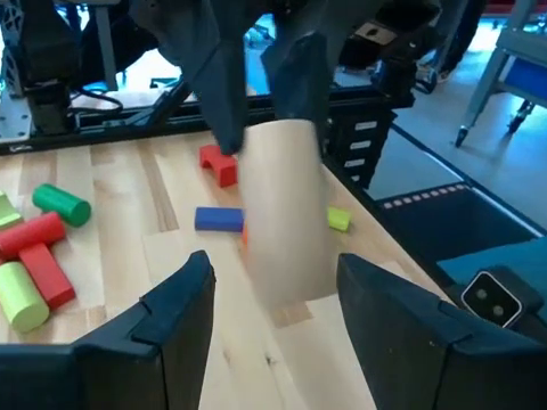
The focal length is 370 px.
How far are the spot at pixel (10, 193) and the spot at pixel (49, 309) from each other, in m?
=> ~0.201 meters.
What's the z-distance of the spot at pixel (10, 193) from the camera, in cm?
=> ~42.4 centimeters.
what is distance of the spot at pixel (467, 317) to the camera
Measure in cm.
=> ~7.1 centimeters.
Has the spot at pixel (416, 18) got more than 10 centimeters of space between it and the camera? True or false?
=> True.
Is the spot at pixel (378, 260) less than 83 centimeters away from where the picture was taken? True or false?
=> True.
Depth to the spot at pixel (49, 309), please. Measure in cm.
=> ~30.9 centimeters.
